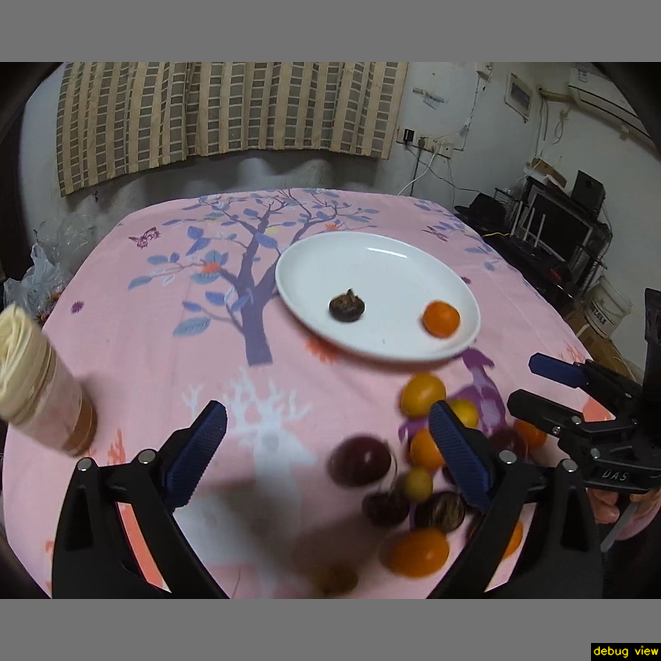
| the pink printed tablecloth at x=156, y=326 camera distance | 9.2 inches. |
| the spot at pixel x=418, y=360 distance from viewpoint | 8.2 inches. |
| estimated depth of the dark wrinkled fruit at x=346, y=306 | 10.3 inches. |
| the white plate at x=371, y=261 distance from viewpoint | 14.4 inches. |
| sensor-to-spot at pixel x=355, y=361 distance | 9.4 inches. |
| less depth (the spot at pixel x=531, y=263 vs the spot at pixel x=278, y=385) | The spot at pixel x=278, y=385. |
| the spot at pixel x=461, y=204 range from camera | 45.4 inches. |
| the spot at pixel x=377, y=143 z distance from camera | 30.7 inches. |
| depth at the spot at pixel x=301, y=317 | 8.9 inches. |
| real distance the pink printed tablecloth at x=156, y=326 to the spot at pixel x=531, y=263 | 48.2 inches. |
